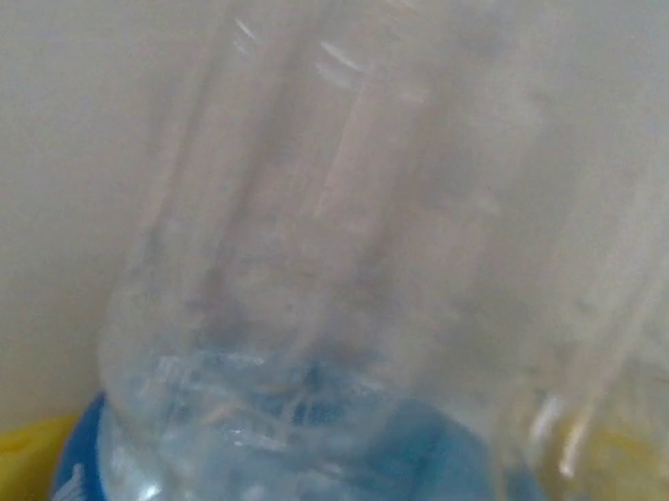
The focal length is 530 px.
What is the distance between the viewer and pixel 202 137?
3.26 inches

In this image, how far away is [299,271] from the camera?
0.297 feet

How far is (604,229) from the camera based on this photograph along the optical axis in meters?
0.10

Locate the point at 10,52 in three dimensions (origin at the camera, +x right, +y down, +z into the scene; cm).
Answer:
(-4.8, -2.9, 7.5)

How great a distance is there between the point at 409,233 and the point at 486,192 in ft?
0.05

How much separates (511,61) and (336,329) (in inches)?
2.12

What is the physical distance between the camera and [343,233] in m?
0.09

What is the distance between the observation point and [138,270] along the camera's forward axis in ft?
0.28

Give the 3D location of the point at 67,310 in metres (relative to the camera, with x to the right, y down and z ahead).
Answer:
(-0.044, 0.010, 0.085)

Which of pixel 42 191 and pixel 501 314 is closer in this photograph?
pixel 42 191

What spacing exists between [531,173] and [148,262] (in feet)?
0.22

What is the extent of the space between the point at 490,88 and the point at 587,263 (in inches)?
1.46

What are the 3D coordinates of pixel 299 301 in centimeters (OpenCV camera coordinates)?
(-0.6, 0.9, 9.2)

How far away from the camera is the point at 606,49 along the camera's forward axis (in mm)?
94

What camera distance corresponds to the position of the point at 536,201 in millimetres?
96

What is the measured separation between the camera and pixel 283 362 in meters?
0.09

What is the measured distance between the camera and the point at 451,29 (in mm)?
86

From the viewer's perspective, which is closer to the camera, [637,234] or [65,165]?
[65,165]

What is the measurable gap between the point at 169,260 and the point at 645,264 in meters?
0.09
